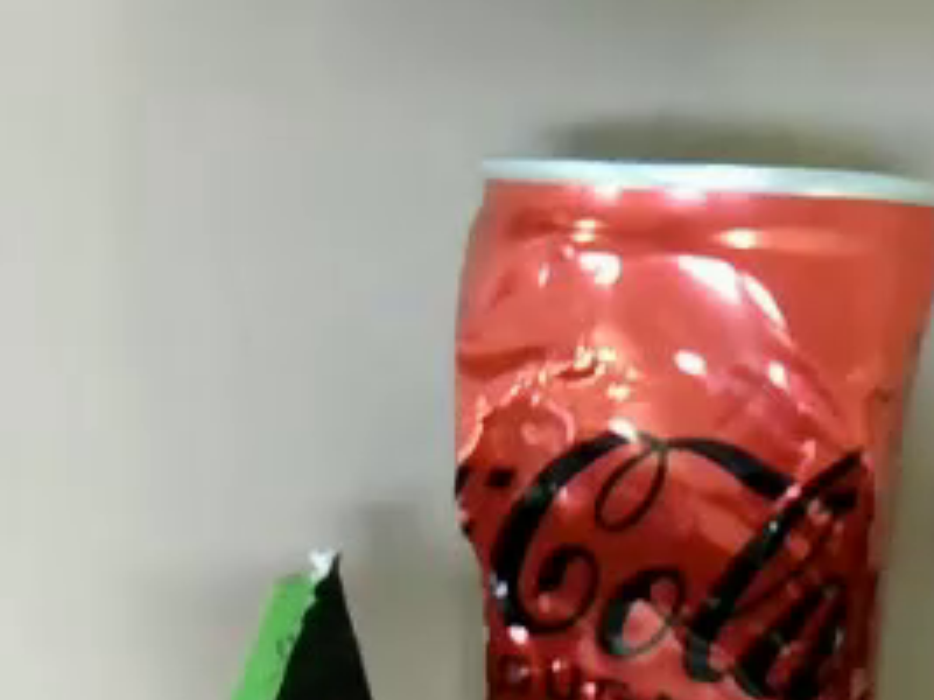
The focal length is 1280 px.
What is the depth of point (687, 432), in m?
0.118
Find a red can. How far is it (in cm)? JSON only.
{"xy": [687, 334], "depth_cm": 11.7}
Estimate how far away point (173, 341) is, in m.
0.170
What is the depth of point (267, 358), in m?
0.169
